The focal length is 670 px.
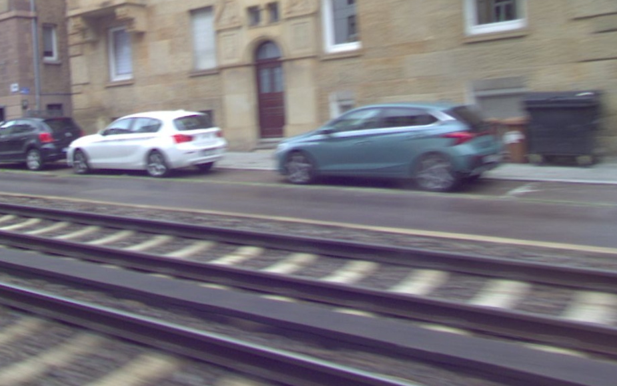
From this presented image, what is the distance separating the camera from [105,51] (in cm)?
2139

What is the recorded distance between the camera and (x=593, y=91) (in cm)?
1445

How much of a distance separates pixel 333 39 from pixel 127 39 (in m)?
6.86

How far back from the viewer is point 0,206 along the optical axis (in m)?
12.4

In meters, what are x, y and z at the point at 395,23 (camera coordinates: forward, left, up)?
(16.25, -2.03, 3.94)

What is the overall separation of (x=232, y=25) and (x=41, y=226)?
414 inches

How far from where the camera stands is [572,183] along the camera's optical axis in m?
13.0

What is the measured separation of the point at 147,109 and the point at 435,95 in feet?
30.3

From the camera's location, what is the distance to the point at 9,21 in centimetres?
2388

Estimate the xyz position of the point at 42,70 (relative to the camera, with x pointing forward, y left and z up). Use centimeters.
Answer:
(2486, 1051, 466)

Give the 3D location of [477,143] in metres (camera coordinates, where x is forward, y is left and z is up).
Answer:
(11.45, -2.65, 0.79)

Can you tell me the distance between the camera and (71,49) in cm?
2209

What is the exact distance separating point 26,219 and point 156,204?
8.18 feet

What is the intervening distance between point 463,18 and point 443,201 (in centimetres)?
578

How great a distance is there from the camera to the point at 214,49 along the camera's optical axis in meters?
19.2

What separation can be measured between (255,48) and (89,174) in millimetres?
5796

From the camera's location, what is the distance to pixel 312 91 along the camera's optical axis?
17.5m

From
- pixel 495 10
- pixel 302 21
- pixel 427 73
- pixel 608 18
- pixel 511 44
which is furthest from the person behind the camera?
pixel 495 10

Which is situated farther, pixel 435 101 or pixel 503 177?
pixel 435 101

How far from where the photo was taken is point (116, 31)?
68.8 feet

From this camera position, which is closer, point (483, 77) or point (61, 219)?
point (61, 219)

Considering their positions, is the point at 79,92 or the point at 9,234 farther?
the point at 79,92

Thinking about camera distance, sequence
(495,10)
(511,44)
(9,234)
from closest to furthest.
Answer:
(9,234)
(511,44)
(495,10)
